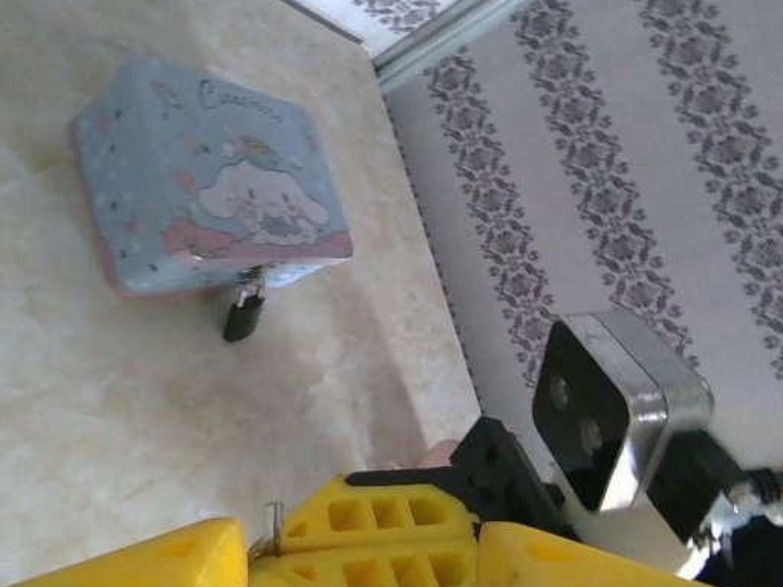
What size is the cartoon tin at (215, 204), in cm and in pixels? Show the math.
Physical span: about 14.4 cm
Edge pixels: (183, 69), (235, 286)
Span in the image = sqrt((235 - 183)^2 + (286 - 69)^2) = 223 px
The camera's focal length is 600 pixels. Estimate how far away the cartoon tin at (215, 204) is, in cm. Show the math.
Depth = focal length * physical span / span in the image = 600 * 14.4 / 223 = 38.7 cm
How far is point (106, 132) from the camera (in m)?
0.36
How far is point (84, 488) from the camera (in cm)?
32.4
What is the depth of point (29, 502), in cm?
29.9
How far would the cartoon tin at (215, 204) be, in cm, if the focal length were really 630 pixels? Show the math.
Depth = focal length * physical span / span in the image = 630 * 14.4 / 223 = 40.7 cm
